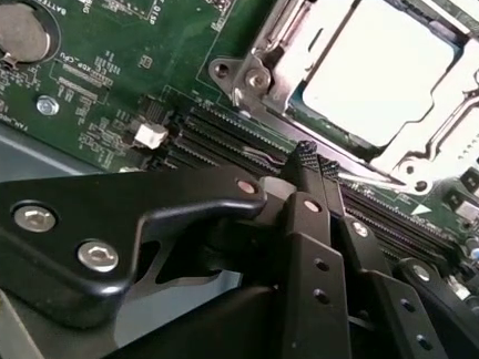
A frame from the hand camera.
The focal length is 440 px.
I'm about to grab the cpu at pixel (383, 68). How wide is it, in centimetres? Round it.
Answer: My estimate is 4 cm.
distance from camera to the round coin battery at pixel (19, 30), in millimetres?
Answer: I'd estimate 149 mm.
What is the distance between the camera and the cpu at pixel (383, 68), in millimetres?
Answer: It's about 153 mm away.
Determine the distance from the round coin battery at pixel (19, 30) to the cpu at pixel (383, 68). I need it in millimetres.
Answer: Close to 126 mm.
